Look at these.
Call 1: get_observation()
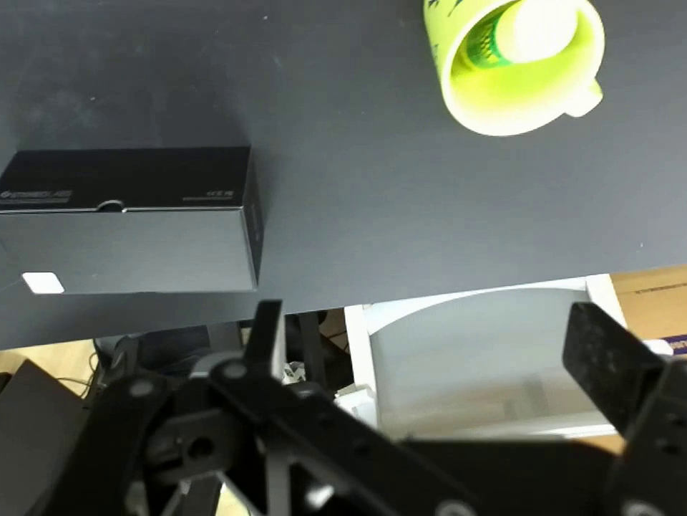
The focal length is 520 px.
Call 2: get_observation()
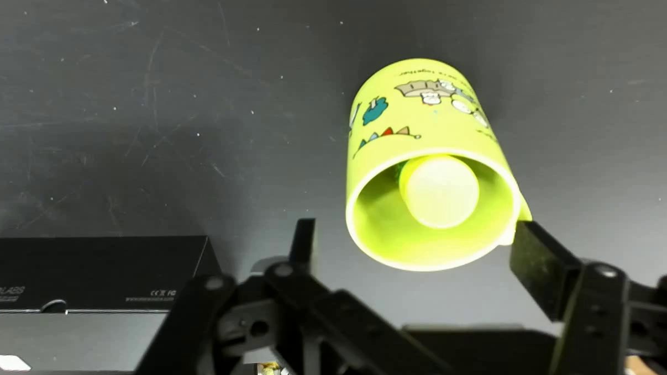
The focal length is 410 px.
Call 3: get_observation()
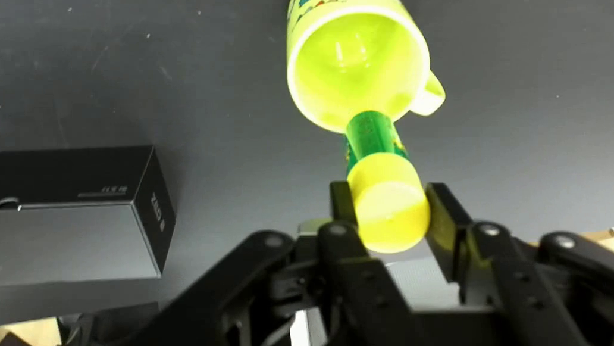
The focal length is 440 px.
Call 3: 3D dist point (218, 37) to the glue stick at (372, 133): 20.5 cm
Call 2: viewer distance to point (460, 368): 8.3 cm
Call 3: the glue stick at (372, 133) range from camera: 19.4 cm
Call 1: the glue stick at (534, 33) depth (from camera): 26.5 cm
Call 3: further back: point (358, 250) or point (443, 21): point (443, 21)
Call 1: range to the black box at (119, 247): 42.3 cm
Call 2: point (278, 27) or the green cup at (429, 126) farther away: point (278, 27)
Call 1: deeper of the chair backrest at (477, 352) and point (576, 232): the chair backrest at (477, 352)
